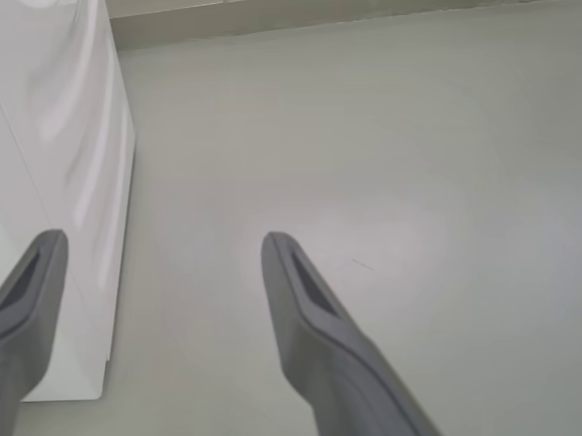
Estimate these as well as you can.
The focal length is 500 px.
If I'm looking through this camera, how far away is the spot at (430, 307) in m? 0.563 metres.
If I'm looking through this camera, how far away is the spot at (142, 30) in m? 0.963 metres.
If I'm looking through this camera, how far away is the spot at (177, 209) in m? 0.652 metres.
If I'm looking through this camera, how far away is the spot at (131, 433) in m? 0.442 metres.
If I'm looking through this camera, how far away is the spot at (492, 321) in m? 0.554 metres.
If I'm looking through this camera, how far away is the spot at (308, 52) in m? 0.958 metres.
